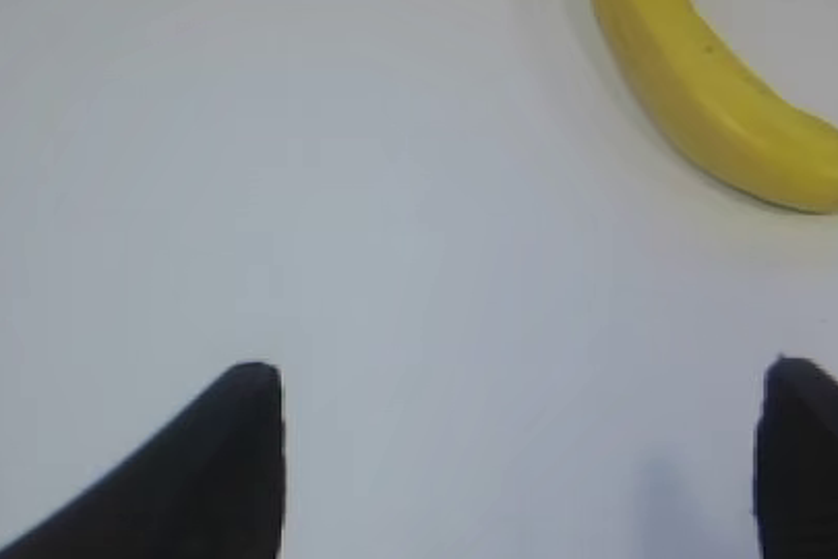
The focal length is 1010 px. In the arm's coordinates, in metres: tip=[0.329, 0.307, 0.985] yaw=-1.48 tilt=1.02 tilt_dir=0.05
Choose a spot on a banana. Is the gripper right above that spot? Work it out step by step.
Banana: pixel (719, 75)
Where the gripper would land: below the picture
Error right in the picture ≈ 0.092 m
Error up in the picture ≈ 0.218 m
Picture right, in the arm's axes = (cos(yaw), sin(yaw)) = (cos(-1.48), sin(-1.48)) = (0.091, -0.996)
Picture up, in the arm's axes = (-sin(yaw), cos(yaw)) = (0.996, 0.091)
Move = error right * picture right + error up * picture up = 0.092 * (0.091, -0.996) + 0.218 * (0.996, 0.091) = (0.225, -0.072) m
Target = tip + move = (0.329, 0.307) + (0.225, -0.072) = (0.554, 0.235) m
Length of the move = sqrt(0.225^2 + (-0.072)^2) = 0.236 m
Lined up (within 0.02 m)? 0.236 >= 0.02, so no
